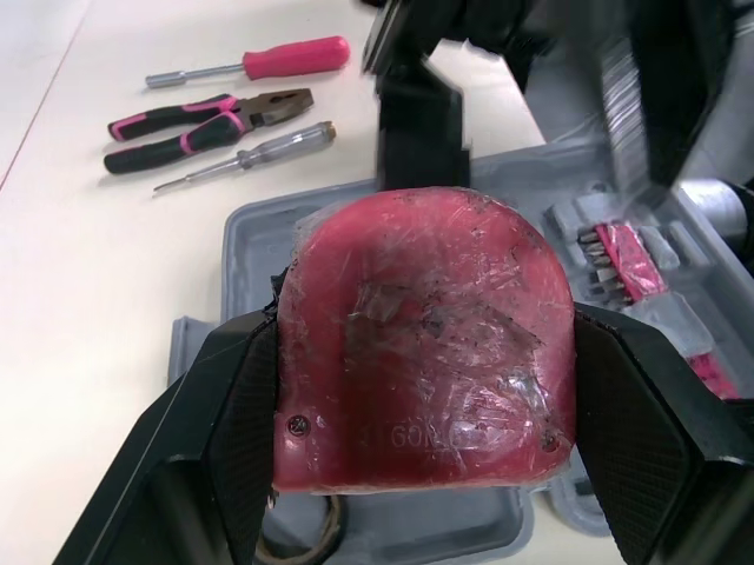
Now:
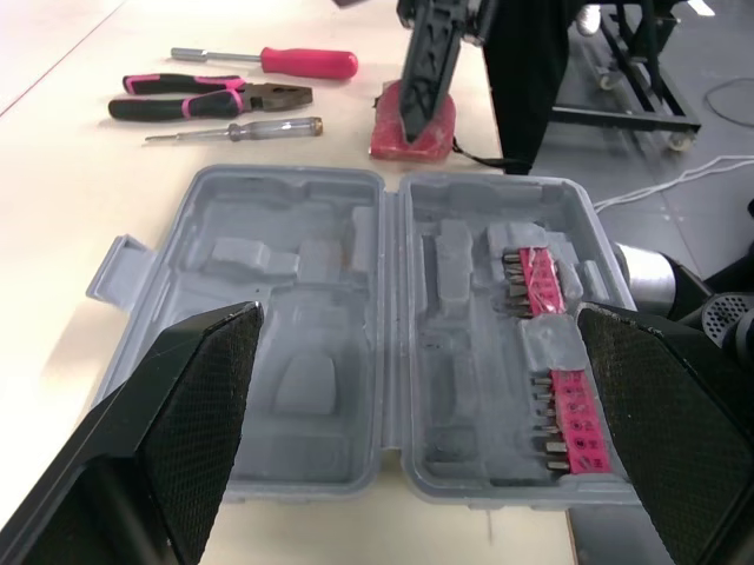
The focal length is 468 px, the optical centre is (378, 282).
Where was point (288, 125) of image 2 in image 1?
[298, 138]
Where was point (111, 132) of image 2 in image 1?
[115, 190]
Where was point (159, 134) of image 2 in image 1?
[167, 181]
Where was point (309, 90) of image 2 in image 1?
[307, 91]
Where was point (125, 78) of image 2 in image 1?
[110, 125]
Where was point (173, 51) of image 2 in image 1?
[149, 80]
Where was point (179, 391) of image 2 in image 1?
on the gripper
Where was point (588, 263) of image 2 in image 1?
[673, 224]
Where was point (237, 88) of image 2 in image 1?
[232, 109]
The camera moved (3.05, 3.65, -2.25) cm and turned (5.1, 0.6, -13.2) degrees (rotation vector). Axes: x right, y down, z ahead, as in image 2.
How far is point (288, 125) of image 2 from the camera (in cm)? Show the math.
Same point in image 1: (298, 138)
Lens distortion: small
Without the rotation = (298, 138) rotated by (-5.1, -0.6, 13.2) degrees = (325, 167)
Shift in y = 167 - 125 = 42 px
Pixels from centre = 167 - 282 = -115 px
Depth = (focal length × move down - pixels from centre × move ahead) / shift = (468 × 3.65 - (-115) × (-2.25)) / 42 = (1708.2 - 258.75) / 42 = 1449.45 / 42 = 34.5 cm
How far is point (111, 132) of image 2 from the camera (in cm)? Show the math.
Same point in image 1: (115, 190)
Lens distortion: small
Without the rotation = (115, 190) rotated by (-5.1, -0.6, 13.2) degrees = (137, 175)
Shift in y = 175 - 132 = 43 px
Pixels from centre = 175 - 282 = -107 px
Depth = (focal length × move down - pixels from centre × move ahead) / shift = (468 × 3.65 - (-107) × (-2.25)) / 43 = (1708.2 - 240.75) / 43 = 1467.45 / 43 = 34.1 cm
